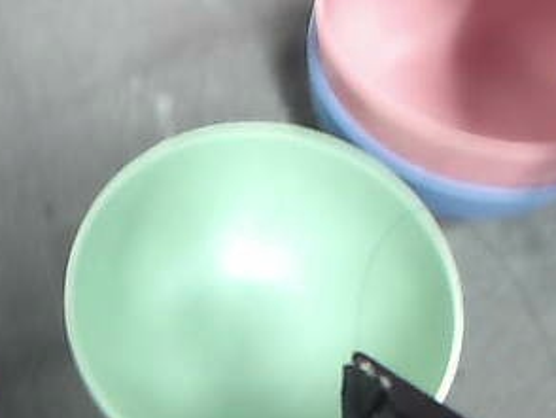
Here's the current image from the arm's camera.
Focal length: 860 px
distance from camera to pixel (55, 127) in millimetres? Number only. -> 433
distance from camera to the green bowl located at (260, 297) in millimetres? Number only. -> 390
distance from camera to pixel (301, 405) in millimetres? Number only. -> 357
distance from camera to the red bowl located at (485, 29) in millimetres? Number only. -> 457
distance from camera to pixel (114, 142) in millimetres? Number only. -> 434
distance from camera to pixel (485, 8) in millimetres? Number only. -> 452
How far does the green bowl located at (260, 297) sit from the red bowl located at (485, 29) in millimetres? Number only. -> 186
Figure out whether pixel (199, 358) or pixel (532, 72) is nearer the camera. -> pixel (199, 358)
